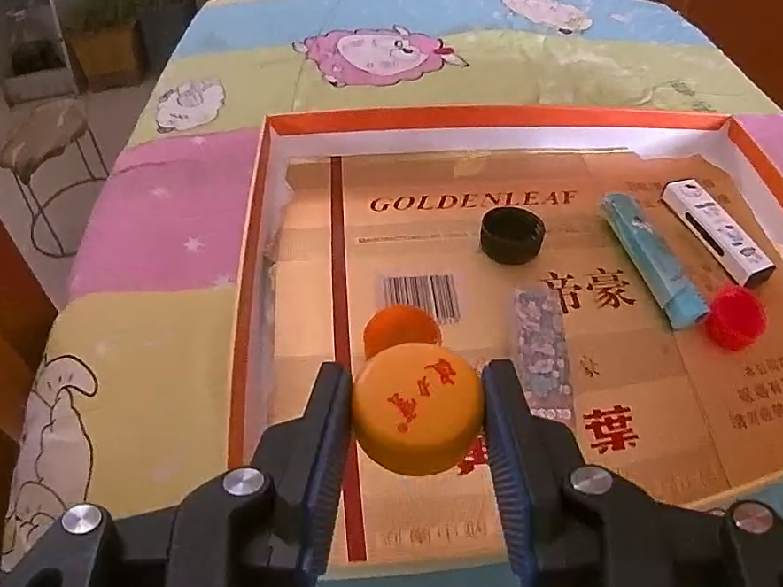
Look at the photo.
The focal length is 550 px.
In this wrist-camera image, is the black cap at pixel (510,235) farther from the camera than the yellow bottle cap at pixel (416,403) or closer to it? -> Farther
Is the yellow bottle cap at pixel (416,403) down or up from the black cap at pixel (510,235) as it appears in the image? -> Down
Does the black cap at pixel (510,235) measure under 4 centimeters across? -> Yes
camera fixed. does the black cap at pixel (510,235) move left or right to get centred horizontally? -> Left
